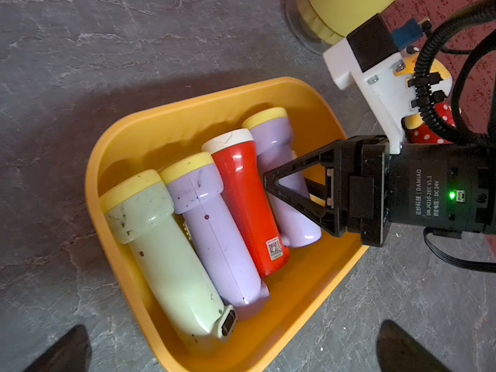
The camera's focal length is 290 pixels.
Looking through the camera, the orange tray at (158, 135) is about 8in away.
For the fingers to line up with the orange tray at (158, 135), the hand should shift 2in left.
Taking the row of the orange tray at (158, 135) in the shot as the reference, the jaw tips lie below it.
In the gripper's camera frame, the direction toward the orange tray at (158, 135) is up.
